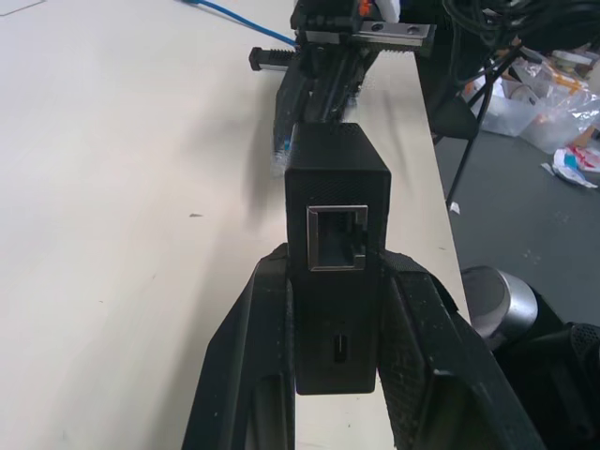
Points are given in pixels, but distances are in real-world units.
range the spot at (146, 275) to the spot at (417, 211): 0.18 m.
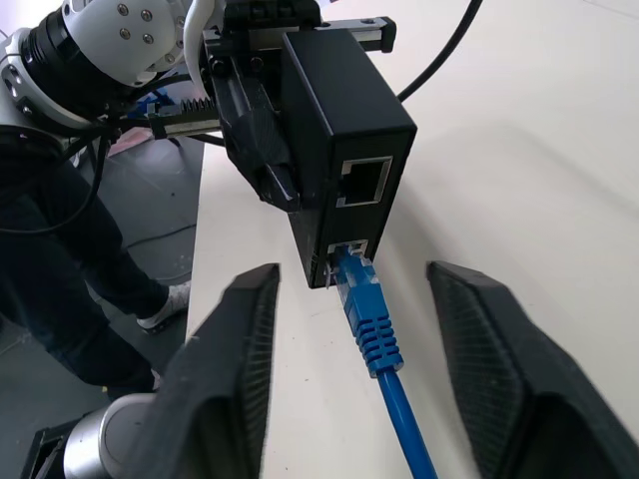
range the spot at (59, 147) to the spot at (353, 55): 0.23 m.
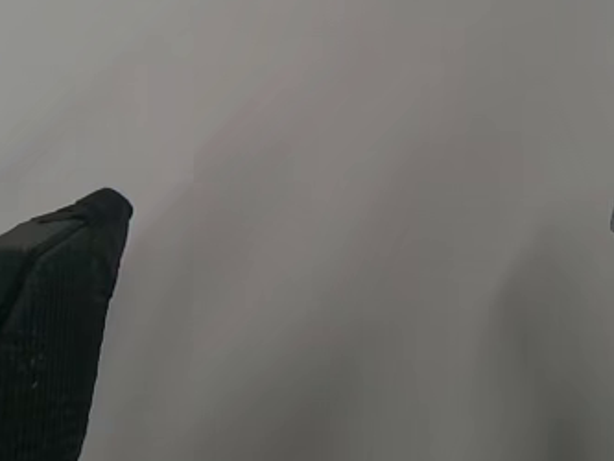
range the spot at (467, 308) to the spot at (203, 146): 0.06 m.
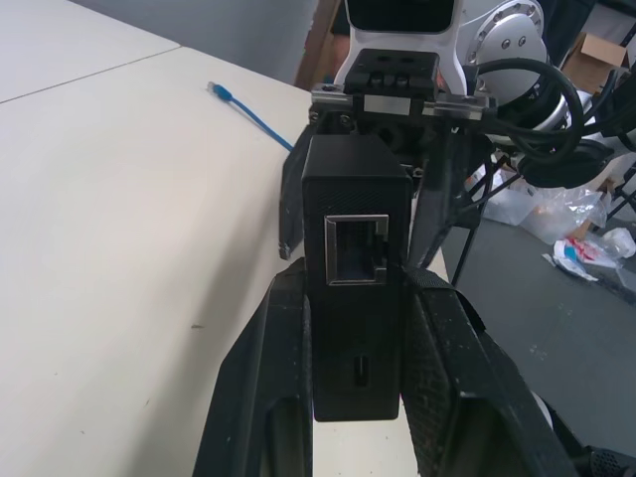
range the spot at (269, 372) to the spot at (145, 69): 0.46 m.
